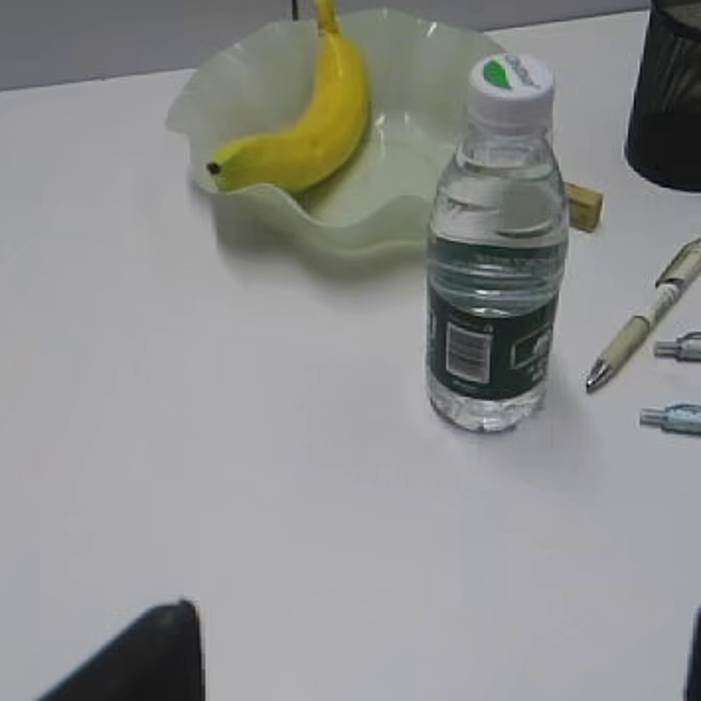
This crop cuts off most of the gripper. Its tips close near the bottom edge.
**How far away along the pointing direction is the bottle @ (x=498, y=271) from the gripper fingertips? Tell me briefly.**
Looks like 28.2 centimetres.

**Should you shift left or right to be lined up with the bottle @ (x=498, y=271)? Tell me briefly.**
Easy: right.

